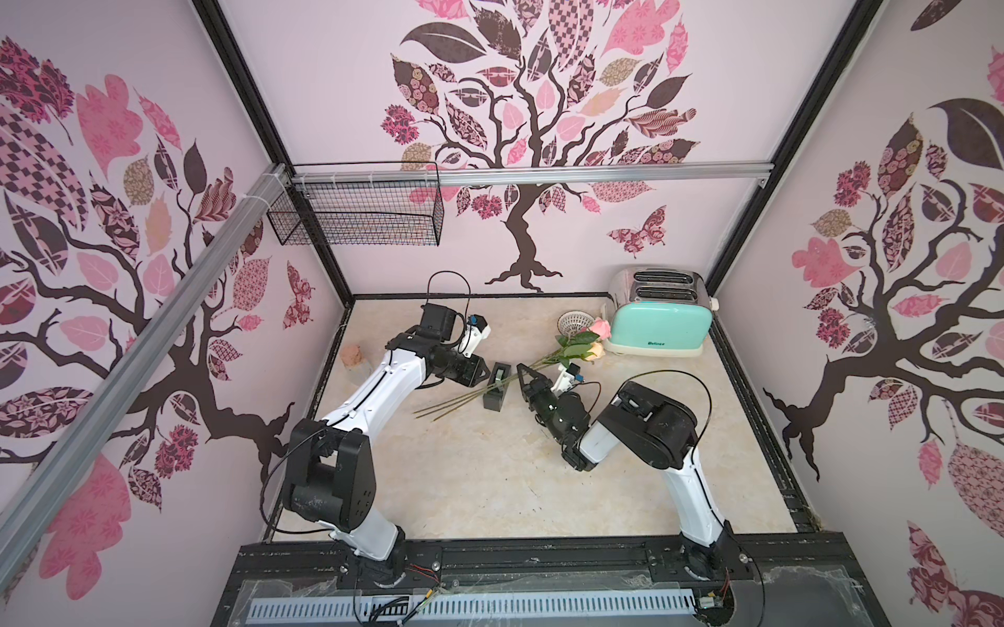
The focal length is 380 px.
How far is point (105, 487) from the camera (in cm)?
52.6
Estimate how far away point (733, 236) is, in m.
1.094
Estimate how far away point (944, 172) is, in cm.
59.3
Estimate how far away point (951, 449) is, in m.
0.588
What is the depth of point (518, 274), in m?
1.219
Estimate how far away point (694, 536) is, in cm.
64.5
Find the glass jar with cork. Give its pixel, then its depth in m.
(353, 356), 0.948 m
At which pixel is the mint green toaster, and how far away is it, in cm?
(659, 312), 97.5 cm
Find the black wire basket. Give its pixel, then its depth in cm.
(367, 205), 95.7 cm
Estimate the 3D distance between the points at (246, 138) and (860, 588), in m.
1.545
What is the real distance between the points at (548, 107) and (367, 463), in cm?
80.1
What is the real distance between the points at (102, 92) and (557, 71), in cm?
74.2
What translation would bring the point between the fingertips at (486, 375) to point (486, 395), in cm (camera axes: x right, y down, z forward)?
-0.6, 6.0, 7.6
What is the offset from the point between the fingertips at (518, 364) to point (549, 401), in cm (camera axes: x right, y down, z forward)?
6.8, 7.6, -7.5
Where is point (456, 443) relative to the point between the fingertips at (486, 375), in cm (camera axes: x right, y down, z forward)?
-7.7, 17.2, 5.3
